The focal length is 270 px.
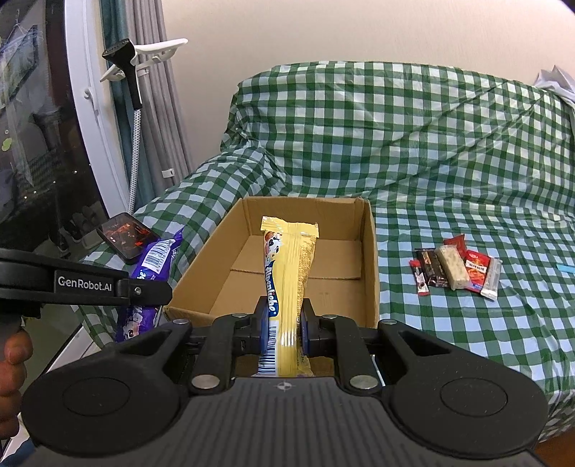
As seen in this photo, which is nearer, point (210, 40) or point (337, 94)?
point (337, 94)

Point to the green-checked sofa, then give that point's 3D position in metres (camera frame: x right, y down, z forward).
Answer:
(431, 151), at (0.427, -0.261, 0.673)

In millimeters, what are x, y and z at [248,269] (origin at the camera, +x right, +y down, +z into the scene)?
(-76, 58, 539)

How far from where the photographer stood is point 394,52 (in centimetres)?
69.8

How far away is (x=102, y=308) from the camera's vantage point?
39.2 cm

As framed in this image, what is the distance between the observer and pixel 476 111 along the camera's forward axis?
59.2 centimetres

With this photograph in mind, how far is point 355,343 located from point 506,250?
68.9 centimetres

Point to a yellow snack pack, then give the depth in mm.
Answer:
[288, 284], 135 mm

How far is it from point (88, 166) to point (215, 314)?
0.99 metres

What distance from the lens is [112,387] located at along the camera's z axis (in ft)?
0.15

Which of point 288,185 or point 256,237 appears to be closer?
point 256,237

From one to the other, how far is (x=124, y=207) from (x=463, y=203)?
4.449 feet

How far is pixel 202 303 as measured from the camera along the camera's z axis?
0.43 metres

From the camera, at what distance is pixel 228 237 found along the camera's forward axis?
533mm

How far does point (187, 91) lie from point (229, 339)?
121.1 cm

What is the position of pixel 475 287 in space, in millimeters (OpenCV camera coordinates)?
(382, 94, 438)

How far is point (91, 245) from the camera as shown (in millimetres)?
1182

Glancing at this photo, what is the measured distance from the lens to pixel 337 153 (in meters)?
0.77

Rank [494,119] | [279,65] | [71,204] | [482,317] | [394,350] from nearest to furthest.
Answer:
1. [394,350]
2. [482,317]
3. [494,119]
4. [279,65]
5. [71,204]
